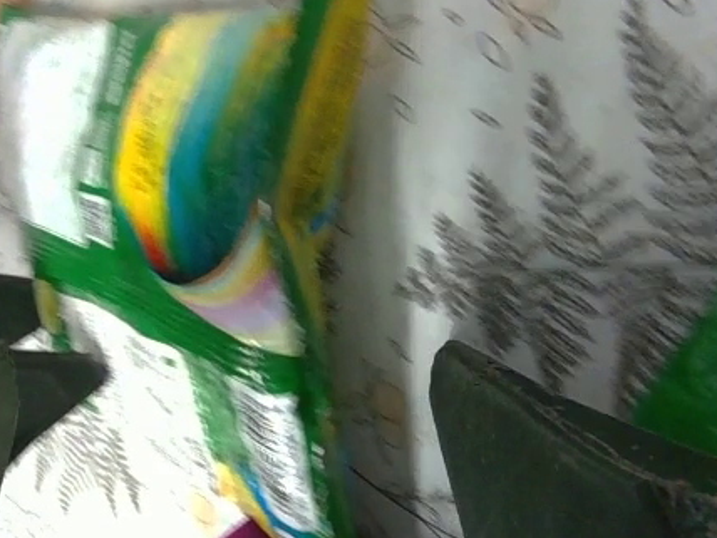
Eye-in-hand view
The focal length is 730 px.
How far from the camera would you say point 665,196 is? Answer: ~12.6 cm
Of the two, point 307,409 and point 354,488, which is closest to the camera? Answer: Point 307,409
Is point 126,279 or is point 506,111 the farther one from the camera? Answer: Point 126,279
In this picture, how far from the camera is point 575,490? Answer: ~9.3 cm
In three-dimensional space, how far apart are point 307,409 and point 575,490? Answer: ~6.3 cm
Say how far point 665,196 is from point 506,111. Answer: ~3.0 cm
